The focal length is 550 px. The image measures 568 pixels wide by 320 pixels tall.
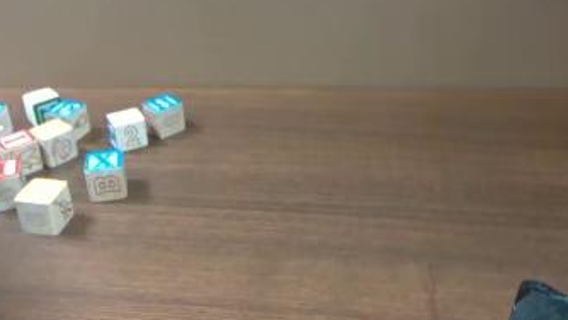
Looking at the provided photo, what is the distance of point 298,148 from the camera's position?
1.654 ft

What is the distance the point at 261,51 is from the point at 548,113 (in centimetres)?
29.8

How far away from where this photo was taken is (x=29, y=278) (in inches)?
14.33

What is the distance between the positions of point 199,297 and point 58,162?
0.215 meters

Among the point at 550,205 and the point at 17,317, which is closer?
the point at 17,317

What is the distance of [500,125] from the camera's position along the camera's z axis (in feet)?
1.761

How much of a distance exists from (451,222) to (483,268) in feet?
0.155

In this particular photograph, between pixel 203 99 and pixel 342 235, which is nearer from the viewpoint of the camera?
pixel 342 235

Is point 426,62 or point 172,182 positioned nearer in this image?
point 172,182

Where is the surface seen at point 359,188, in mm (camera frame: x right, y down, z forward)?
(59, 21, 450)

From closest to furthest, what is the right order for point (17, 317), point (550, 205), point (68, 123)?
point (17, 317) → point (550, 205) → point (68, 123)

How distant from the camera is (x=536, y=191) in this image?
0.443 m

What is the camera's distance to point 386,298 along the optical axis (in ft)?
1.149

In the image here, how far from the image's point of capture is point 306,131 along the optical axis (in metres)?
0.529

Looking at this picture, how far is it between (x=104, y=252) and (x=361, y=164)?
22.2cm

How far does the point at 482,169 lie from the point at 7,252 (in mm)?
373

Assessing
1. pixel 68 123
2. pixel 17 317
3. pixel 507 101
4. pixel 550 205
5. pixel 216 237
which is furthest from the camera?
pixel 507 101

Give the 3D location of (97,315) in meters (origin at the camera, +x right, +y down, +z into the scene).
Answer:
(-0.113, 0.094, 0.337)

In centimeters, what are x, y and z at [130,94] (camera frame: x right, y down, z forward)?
(-17.5, -7.5, 61.4)

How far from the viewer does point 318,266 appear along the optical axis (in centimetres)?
37.4

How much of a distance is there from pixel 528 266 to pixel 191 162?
0.891 feet

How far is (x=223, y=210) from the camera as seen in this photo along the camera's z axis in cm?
42.7

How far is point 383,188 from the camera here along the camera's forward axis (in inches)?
17.71
